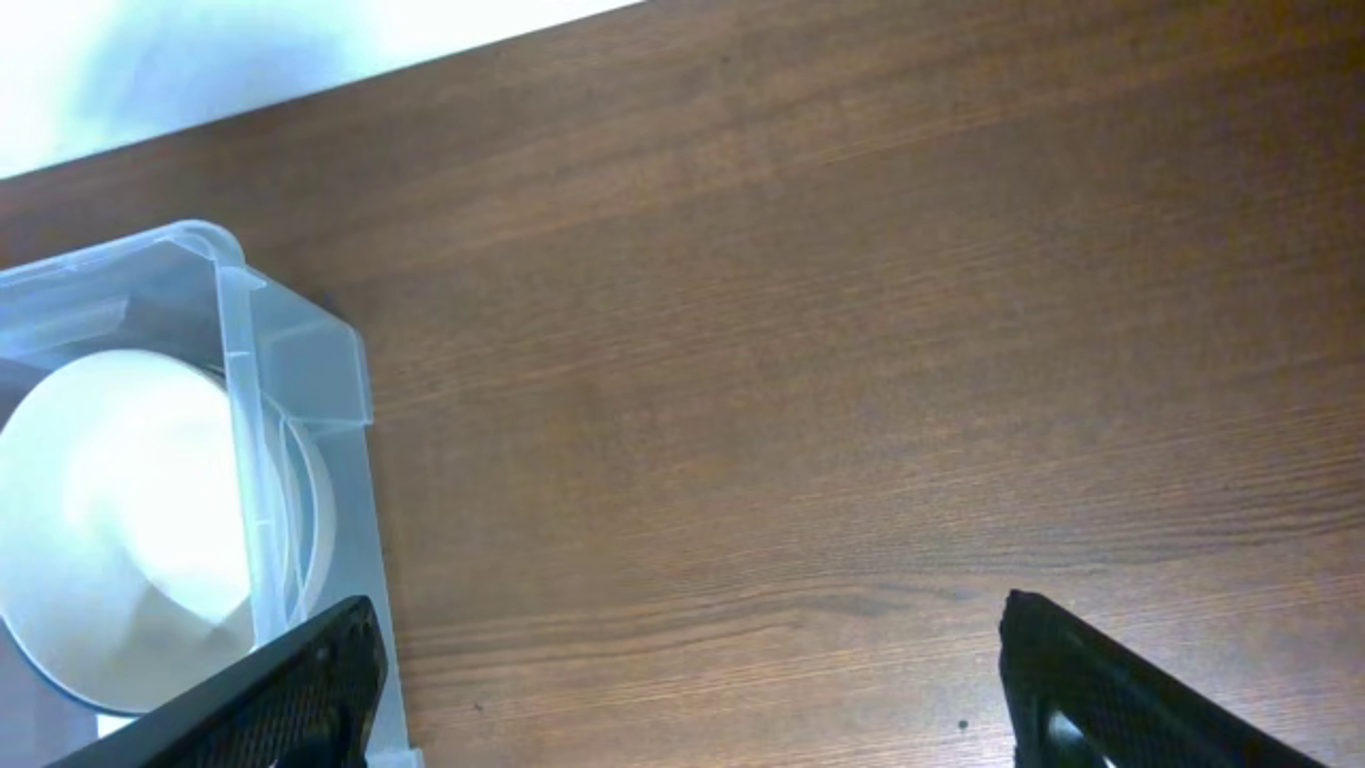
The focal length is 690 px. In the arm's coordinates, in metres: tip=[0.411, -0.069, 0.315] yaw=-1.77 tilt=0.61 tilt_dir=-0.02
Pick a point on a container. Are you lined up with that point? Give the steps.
Container: at (158, 291)
Going straight down, the gripper lands at: (746, 533)
Offset right in the image ≈ -0.320 m
Offset up in the image ≈ 0.131 m
Image right, in the arm's axes = (cos(yaw), sin(yaw)) = (cos(-1.77), sin(-1.77)) = (-0.198, -0.980)
Image up, in the arm's axes = (-sin(yaw), cos(yaw)) = (0.980, -0.198)
Move = offset right · image right + offset up · image up = -0.320 · (-0.198, -0.980) + 0.131 · (0.980, -0.198) = (0.192, 0.288) m
Target = tip + move = (0.411, -0.069) + (0.192, 0.288) = (0.603, 0.219) m
Length of the move = √(0.192² + 0.288²) = 0.346 m
Lined up (within 0.02 m)? 0.346 ≥ 0.02, so no
